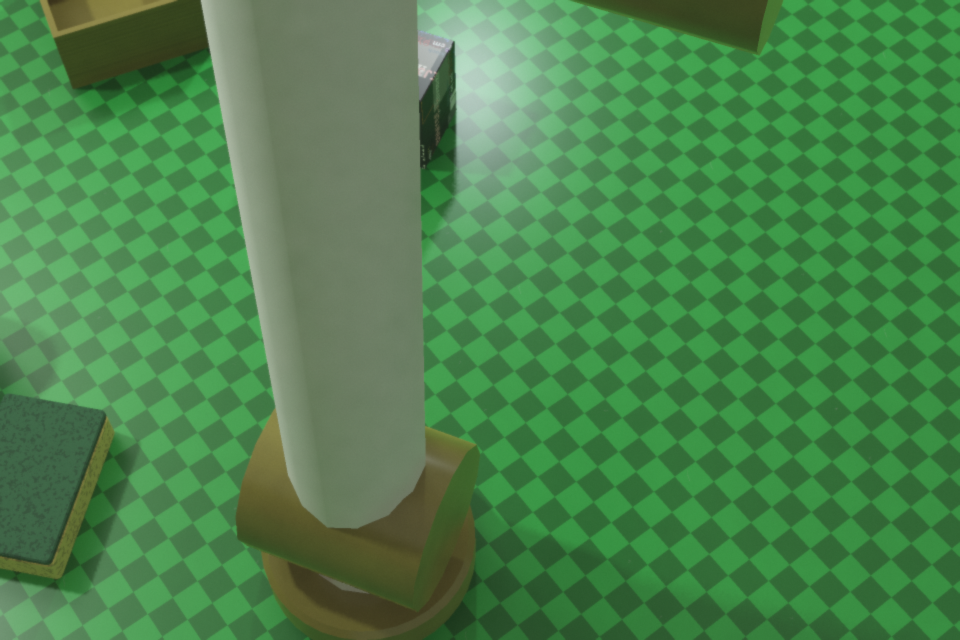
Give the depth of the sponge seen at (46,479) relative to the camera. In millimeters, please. ~912 millimeters
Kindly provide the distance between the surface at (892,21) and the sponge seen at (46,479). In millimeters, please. ~744 millimeters
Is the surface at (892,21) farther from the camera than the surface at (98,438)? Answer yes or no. yes
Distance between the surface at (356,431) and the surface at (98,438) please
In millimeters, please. ~299 millimeters
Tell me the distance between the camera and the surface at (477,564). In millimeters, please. ~914 millimeters
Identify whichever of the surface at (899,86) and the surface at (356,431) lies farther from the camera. the surface at (899,86)
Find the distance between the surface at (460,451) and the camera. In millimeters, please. ~807 millimeters
